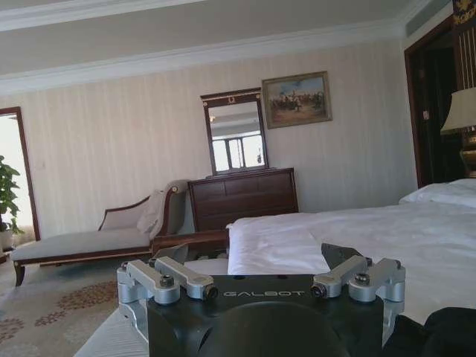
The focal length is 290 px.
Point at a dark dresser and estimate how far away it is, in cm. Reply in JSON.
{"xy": [224, 198], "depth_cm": 320.9}
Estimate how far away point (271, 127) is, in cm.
364.1
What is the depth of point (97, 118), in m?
3.696
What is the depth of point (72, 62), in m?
3.535
